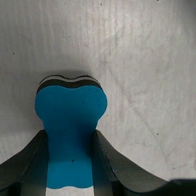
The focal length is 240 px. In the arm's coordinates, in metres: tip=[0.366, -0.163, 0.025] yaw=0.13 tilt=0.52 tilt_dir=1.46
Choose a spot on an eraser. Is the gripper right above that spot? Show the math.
Eraser: pixel (70, 113)
Going straight down, the gripper lands at: (70, 135)
Offset right in the image ≈ -0.002 m
Offset up in the image ≈ 0.021 m
Image right, in the arm's axes = (cos(yaw), sin(yaw)) = (cos(0.13), sin(0.13)) = (0.992, 0.130)
Image up, in the arm's axes = (-sin(yaw), cos(yaw)) = (-0.130, 0.992)
Move = offset right × image right + offset up × image up = -0.002 × (0.992, 0.130) + 0.021 × (-0.130, 0.992) = (-0.005, 0.021) m
New position = tip + move = (0.366, -0.163) + (-0.005, 0.021) = (0.361, -0.142) m
Distance to move = √((-0.005)² + 0.021²) = 0.022 m
Lined up (within 0.02 m)? 0.022 ≥ 0.02, so no
